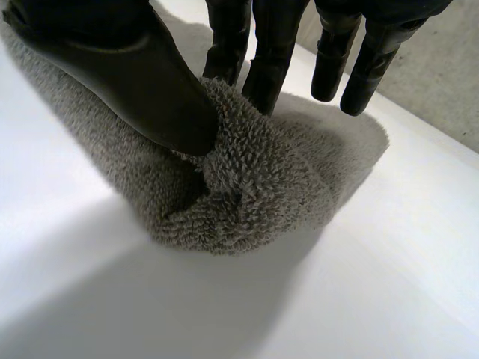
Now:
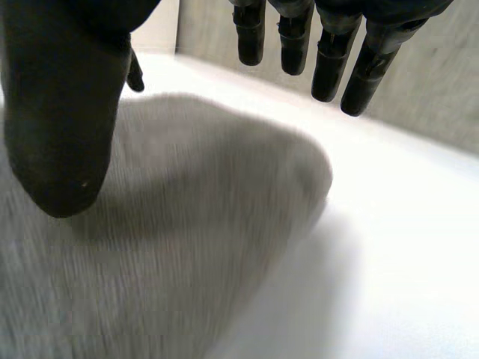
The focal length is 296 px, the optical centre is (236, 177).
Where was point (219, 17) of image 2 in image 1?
out of view
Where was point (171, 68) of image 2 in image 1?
out of view
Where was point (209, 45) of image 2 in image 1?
out of view
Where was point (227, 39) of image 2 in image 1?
out of view
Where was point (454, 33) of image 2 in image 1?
out of view
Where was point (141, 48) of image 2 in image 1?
out of view
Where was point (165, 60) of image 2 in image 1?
out of view
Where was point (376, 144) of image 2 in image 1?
[306, 67]
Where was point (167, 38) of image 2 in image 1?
out of view
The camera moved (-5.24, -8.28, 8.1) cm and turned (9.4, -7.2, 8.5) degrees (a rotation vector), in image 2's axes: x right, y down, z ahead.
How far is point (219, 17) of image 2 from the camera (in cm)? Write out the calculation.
In image 1: out of view, so can't triangulate
Estimated depth ≈ 79.2 cm
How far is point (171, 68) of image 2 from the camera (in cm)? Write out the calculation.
In image 1: out of view, so can't triangulate
Estimated depth ≈ 70.4 cm
